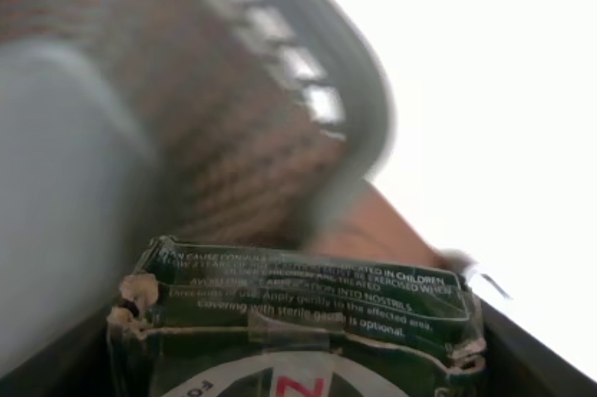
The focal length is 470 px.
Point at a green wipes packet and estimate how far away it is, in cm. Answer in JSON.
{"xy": [266, 331], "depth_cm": 7.1}
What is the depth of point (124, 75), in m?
0.47
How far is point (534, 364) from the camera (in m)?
0.06
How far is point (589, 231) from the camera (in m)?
0.54
